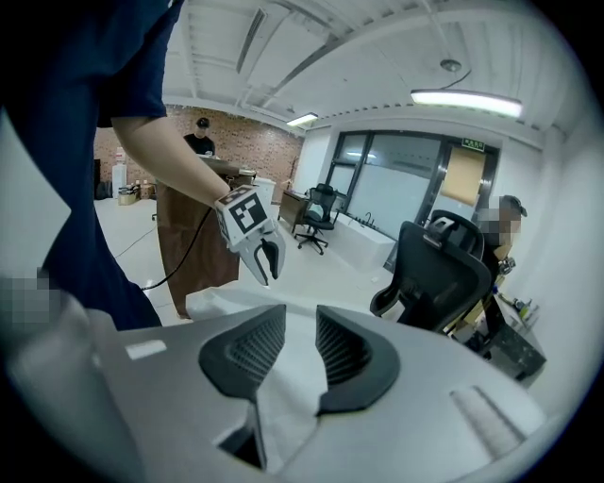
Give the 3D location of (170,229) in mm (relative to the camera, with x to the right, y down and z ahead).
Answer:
(-563, -28, 475)

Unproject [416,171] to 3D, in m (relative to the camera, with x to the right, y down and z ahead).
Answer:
(1.997, -1.147, 1.985)

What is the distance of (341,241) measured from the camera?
2.45m

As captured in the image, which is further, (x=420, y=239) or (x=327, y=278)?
(x=327, y=278)

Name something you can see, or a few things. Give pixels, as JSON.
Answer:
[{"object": "cloth", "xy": [288, 388]}]

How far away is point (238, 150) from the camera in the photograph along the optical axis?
3.39m

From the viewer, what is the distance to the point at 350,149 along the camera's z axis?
10.349 ft

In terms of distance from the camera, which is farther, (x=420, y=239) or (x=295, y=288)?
(x=295, y=288)

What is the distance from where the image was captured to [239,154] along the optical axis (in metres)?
3.45

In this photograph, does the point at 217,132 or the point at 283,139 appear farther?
the point at 283,139

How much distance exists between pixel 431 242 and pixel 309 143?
180.27 inches

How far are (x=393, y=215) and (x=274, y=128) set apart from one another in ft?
13.01

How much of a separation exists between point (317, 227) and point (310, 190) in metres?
0.83

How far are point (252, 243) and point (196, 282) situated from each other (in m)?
0.62

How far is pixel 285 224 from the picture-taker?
322.5cm

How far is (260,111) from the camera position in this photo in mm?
2922

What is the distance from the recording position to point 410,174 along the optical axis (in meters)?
2.10

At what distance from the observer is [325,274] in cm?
186.3
